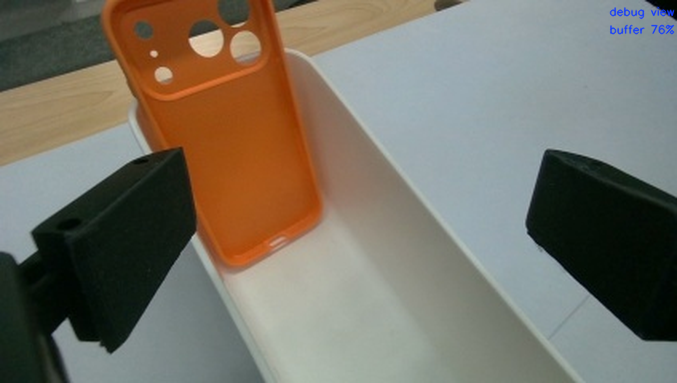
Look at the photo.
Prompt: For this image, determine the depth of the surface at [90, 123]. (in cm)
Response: Around 28.6 centimeters

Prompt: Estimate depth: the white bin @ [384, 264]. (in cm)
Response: Around 22.1 centimeters

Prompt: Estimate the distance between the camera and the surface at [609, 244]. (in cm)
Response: Around 7.1 centimeters

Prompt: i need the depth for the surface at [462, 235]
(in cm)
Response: Around 25.8 centimeters

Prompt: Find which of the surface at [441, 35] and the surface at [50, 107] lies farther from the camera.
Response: The surface at [441, 35]

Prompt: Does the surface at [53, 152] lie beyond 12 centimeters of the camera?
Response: Yes

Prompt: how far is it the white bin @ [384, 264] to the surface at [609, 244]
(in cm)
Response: Around 15.6 centimeters

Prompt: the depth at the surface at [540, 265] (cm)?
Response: Around 25.4 centimeters

